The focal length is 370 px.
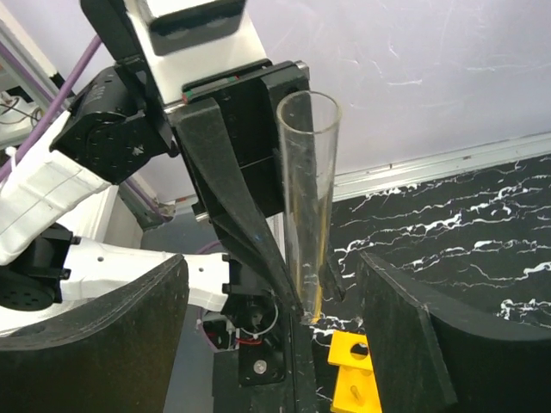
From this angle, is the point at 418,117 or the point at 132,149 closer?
the point at 132,149

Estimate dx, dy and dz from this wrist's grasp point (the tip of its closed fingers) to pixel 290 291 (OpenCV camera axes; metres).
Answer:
(0.009, 0.023, 0.042)

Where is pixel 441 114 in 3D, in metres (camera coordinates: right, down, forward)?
(0.307, -0.170, 0.688)

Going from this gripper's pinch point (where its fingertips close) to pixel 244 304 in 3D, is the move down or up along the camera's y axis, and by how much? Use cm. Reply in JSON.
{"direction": "down", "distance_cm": 10.7}

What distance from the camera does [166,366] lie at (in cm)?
11.6

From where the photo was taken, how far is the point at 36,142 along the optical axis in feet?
1.040

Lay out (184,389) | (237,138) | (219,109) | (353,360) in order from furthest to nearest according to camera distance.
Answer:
(184,389), (353,360), (237,138), (219,109)

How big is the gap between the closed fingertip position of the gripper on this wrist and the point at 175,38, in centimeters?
11.0

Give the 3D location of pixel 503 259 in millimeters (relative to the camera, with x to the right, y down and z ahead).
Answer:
(336, 78, 543)

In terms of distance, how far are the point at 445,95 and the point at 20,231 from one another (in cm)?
65.9

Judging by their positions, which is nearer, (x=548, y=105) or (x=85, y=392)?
(x=85, y=392)

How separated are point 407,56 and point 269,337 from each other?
1.624ft

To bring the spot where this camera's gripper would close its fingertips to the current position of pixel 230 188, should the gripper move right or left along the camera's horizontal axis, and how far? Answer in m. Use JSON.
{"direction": "left", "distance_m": 0.022}

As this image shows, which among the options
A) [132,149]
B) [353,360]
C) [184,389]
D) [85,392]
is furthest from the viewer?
[184,389]

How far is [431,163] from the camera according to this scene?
716 millimetres

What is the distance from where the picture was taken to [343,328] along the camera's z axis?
21.61 inches

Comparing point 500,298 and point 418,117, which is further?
point 418,117

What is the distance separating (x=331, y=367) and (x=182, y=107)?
1.488 feet

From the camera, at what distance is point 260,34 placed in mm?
567

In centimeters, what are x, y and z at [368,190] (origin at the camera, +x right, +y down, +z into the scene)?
(17.3, -3.0, 69.8)

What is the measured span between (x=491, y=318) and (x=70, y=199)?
335 mm

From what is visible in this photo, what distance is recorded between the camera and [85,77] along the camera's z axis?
0.589m

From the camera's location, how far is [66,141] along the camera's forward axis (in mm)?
273

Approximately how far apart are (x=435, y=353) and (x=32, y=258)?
447 millimetres

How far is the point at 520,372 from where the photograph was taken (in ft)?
0.166

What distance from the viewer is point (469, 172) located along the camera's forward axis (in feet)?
2.152

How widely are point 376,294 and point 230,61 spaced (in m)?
0.138
